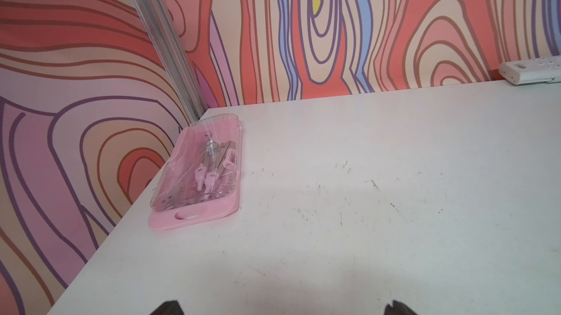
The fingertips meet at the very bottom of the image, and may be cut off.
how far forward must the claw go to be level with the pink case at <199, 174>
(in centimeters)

20.5

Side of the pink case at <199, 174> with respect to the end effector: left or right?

left

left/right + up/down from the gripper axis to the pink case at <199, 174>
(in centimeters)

10.7 to the left / 2.6 down

